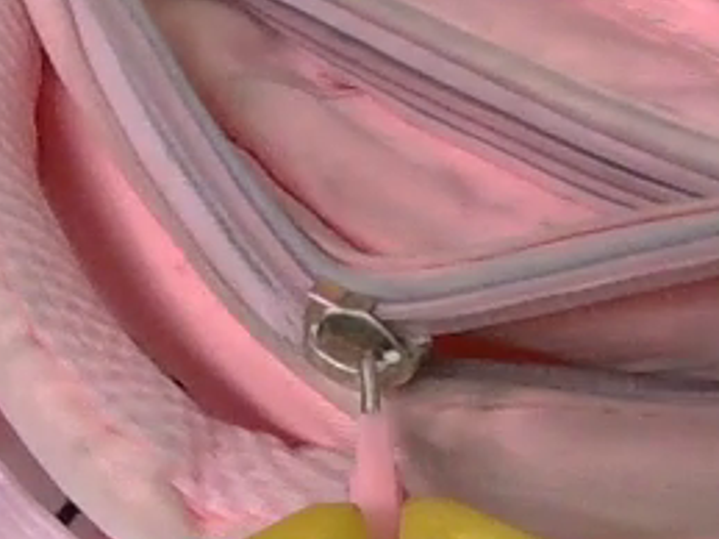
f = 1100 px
Relative to the camera, is the point at (x=678, y=234) nearer than the point at (x=59, y=1)? Return a boolean.

true

Of the metal zipper slider seen at (x=356, y=340) and the point at (x=123, y=54), which lies nearer to the camera?

That's the metal zipper slider seen at (x=356, y=340).

Judging from the image, how far is the point at (x=123, y=54) from the point at (x=34, y=98)?

Somewhere around 2.8 centimetres.

What depth would a depth sensor at the camera report for the point at (x=34, y=98)?

Maybe 17.3 centimetres.

From this vantage point, how far off is the point at (x=215, y=259)?

The depth is 13.6 centimetres.

